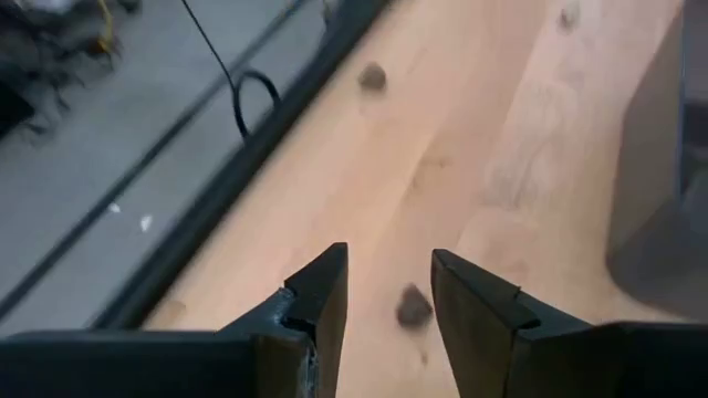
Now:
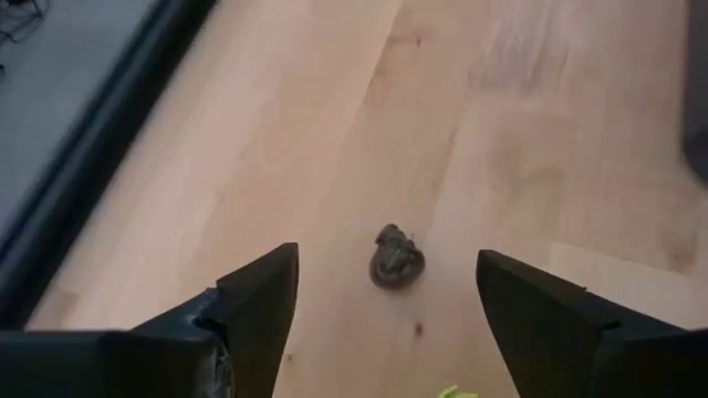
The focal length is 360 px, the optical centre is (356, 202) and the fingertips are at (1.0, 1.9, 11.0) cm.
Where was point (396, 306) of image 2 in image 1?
[412, 343]
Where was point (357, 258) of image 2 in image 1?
[388, 305]
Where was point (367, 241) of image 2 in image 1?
[396, 294]
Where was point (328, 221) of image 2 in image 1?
[369, 277]
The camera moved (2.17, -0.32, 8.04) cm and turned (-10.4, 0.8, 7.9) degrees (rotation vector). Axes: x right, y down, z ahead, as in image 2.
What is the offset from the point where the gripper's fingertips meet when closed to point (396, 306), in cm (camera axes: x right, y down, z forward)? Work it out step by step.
Match in image 1: (412, 343)
Lens distortion: small
Without the rotation = (412, 343) rotated by (10.4, -0.8, -7.9) degrees = (418, 264)
Parallax in y = 264 - 306 = -42 px
Pixels from centre = 264 - 202 = 62 px
Depth = (focal length · move down - pixels from centre · move ahead) / parallax = (360 · (-0.32) - 62 · 8.04) / (-42) = (-115.2 - 498.48) / (-42) = -613.68 / (-42) = 14.6 cm
Right of the camera = (x - centre x) · depth / focal length = (396 - 356) · 14.6 / 360 = 1.6 cm
Down from the camera = (y - centre y) · depth / focal length = (306 - 202) · 14.6 / 360 = 4.2 cm
Offset = (right, down, depth) - fingertips = (1.6, 4.2, 14.6) - (1.0, 1.9, 11.0) = (0.6, 2.3, 3.6) cm
Is that point where the fingertips would close? no
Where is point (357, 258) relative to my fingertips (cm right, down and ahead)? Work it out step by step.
Match in image 1: (388, 305)
Lens distortion: small
Without the rotation = (388, 305) rotated by (10.4, -0.8, -7.9) degrees = (391, 232)
Parallax in x = 391 - 357 = 34 px
Pixels from centre = 391 - 356 = 35 px
Depth = (focal length · move right - pixels from centre · move ahead) / parallax = (360 · 2.17 - 35 · 8.04) / 34 = (781.2 - 281.4) / 34 = 499.8 / 34 = 14.7 cm
Right of the camera = (x - centre x) · depth / focal length = (357 - 356) · 14.7 / 360 = 0.0 cm
Down from the camera = (y - centre y) · depth / focal length = (258 - 202) · 14.7 / 360 = 2.3 cm
Offset = (right, down, depth) - fingertips = (0.0, 2.3, 14.7) - (1.0, 1.9, 11.0) = (-1.0, 0.4, 3.7) cm
Is that point where the fingertips would close? no
